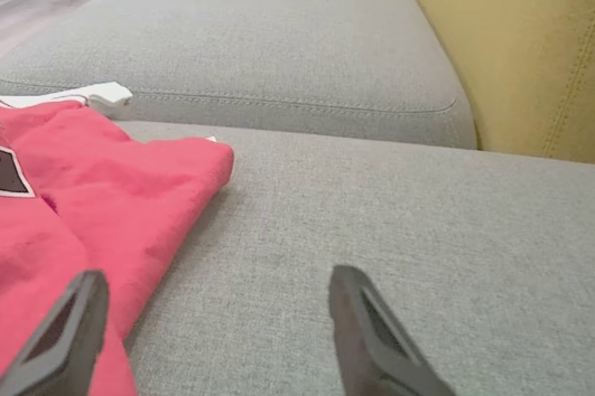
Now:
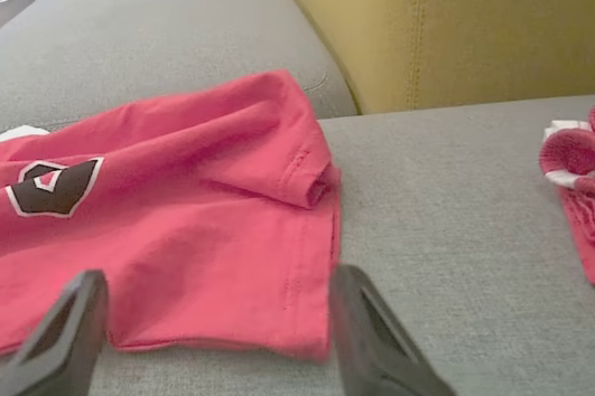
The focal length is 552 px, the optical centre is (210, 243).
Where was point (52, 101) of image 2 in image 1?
[162, 69]
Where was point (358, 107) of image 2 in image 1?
[479, 142]
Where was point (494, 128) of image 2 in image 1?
out of view
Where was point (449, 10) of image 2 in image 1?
out of view
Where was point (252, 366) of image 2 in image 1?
out of view
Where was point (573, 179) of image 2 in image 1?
out of view
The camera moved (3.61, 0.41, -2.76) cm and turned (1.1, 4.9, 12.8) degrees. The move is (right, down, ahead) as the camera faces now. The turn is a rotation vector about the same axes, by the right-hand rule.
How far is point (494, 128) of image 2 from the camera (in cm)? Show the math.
In image 1: out of view, so can't triangulate
Depth by eye ≈ 35.9 cm
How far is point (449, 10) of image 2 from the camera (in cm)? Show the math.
In image 1: out of view, so can't triangulate
Depth by eye ≈ 47.7 cm
